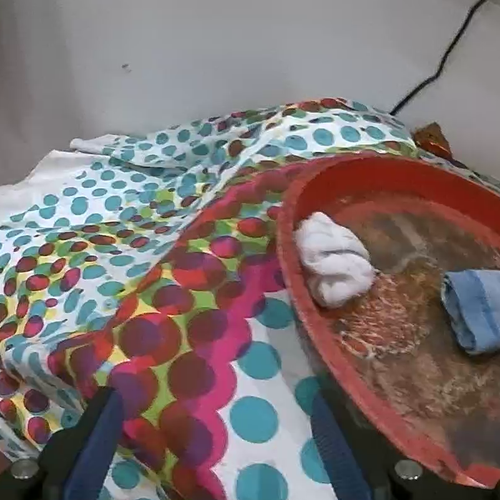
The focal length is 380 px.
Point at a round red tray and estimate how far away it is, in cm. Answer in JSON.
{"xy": [354, 166], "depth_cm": 30.1}
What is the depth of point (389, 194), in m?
0.330
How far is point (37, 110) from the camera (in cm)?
71.7
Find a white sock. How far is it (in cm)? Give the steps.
Position in the image: (332, 259)
Edge pixels: (309, 217), (354, 298)
Span in the image = sqrt((354 - 309)^2 + (298 - 217)^2) = 93 px
Real span ≈ 5.5 cm
Depth = focal length * real span / span in the image = 380 * 5.5 / 93 = 22.5 cm
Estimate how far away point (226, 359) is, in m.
0.198
